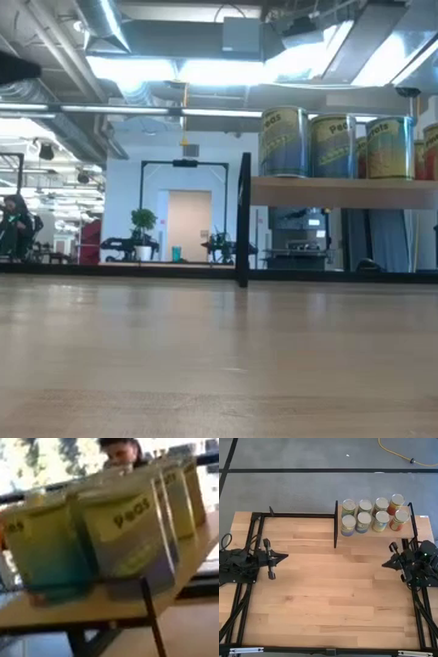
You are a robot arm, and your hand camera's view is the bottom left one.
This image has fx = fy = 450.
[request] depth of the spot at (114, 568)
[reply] 403 mm.
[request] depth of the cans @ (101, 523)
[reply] 396 mm.
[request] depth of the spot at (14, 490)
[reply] 4015 mm.
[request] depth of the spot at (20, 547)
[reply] 445 mm.
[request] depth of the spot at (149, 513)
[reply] 395 mm.
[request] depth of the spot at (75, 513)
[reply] 459 mm.
